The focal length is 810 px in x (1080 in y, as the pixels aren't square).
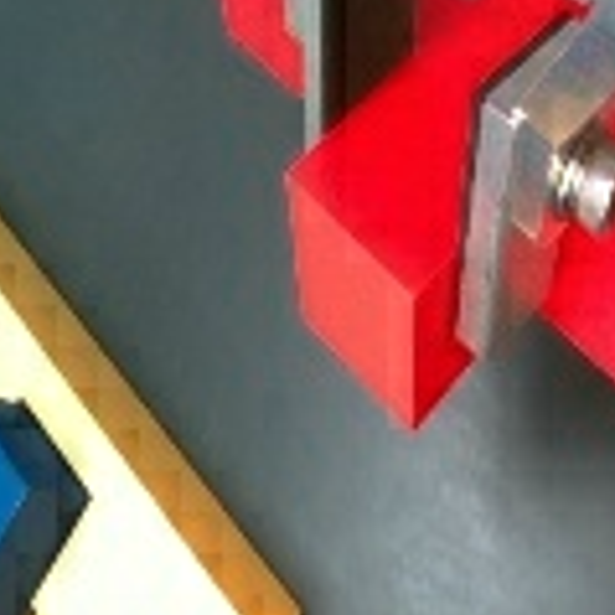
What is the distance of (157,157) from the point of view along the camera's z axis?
341 millimetres

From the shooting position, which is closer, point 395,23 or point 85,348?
point 395,23

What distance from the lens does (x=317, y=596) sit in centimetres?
28.5

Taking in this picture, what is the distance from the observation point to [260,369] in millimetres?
308

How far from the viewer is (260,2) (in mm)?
209

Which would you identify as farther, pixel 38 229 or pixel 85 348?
pixel 38 229

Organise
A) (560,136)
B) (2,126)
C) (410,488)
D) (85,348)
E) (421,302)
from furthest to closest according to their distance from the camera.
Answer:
(2,126), (85,348), (410,488), (421,302), (560,136)

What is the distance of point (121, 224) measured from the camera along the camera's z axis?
1.122 ft

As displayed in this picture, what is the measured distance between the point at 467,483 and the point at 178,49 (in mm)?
181

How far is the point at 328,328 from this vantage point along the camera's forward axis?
171mm

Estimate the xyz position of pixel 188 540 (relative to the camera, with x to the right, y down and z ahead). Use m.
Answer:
(-0.036, 0.054, 0.250)

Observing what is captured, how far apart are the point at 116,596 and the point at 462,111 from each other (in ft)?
0.52

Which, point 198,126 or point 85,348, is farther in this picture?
point 198,126

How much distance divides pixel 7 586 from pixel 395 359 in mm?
157

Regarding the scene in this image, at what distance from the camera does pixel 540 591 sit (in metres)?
0.26

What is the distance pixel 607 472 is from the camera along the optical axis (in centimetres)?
25.7

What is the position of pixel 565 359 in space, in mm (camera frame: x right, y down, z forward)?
(88, 13, 269)

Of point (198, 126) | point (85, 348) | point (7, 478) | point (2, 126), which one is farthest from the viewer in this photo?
point (2, 126)

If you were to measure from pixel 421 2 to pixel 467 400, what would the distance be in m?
0.13

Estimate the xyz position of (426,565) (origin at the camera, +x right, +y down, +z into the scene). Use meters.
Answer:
(0.041, 0.067, 0.273)

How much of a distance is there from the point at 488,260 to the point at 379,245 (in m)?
0.02

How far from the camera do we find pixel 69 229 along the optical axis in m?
0.35

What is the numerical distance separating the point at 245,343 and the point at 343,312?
0.498 ft
